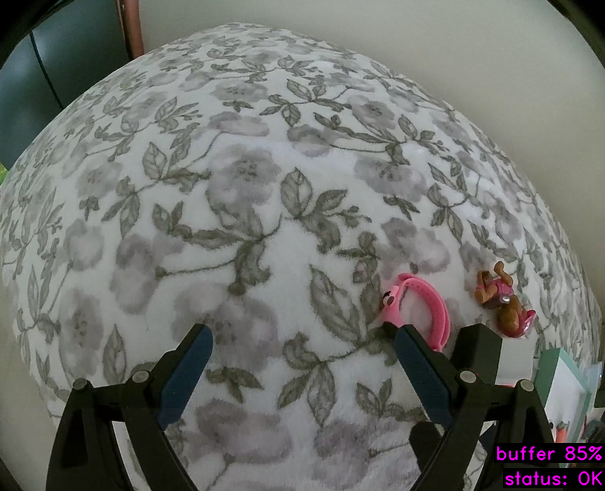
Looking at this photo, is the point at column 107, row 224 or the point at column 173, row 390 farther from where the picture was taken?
The point at column 107, row 224
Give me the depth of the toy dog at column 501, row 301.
Approximately 150 mm
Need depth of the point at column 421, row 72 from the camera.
Approximately 320 mm
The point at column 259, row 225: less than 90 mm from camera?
No
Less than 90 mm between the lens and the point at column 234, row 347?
No
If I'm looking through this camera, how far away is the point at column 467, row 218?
Approximately 204 mm
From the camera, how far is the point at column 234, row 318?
Approximately 146 mm
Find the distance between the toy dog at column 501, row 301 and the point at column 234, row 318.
Approximately 215 mm
